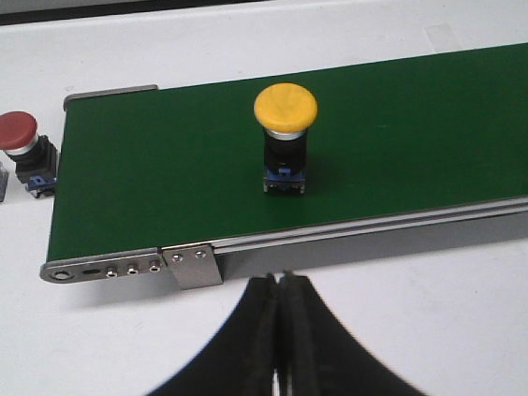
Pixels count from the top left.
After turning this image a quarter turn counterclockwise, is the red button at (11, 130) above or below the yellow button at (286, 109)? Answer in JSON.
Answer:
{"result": "below"}
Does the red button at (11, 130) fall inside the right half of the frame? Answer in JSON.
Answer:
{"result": "no"}
